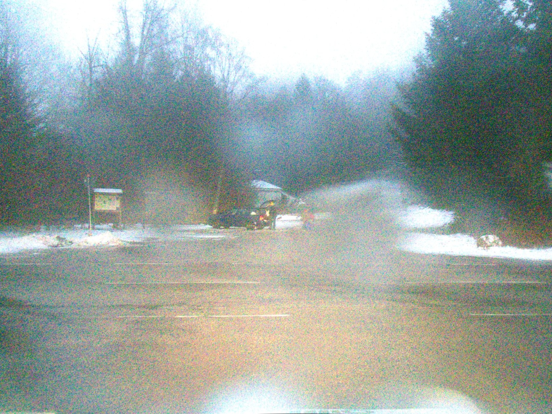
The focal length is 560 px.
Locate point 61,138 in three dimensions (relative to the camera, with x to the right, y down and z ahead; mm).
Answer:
(-9708, -2963, 25755)

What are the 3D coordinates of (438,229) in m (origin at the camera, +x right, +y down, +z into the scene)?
(10.94, 1.47, 37.12)

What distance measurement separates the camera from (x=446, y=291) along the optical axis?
990cm

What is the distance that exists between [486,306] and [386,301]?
1538mm

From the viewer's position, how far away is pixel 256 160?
42422 mm

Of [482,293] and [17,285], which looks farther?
[17,285]

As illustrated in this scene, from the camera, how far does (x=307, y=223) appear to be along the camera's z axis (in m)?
35.9

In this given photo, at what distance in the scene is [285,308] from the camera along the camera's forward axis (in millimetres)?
8398

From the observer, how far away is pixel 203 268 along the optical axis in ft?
44.4

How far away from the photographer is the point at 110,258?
1625 centimetres

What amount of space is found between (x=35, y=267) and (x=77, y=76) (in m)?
21.0

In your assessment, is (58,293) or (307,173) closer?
(58,293)

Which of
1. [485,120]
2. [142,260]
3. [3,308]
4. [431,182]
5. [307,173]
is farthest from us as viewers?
[307,173]

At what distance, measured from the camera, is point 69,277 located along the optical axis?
11.7 metres

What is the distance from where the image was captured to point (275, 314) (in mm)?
7869

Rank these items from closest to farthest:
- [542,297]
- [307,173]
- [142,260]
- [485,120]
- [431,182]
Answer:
[542,297]
[142,260]
[485,120]
[431,182]
[307,173]

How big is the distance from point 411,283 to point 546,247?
42.7ft

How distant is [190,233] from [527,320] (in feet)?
84.7

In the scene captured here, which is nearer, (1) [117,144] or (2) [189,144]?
(1) [117,144]

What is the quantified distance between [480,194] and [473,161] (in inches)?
93.2

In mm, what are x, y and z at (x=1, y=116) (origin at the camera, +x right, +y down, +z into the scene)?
(-12203, -3848, 25330)

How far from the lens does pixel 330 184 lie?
226 ft

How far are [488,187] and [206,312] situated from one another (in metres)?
31.5
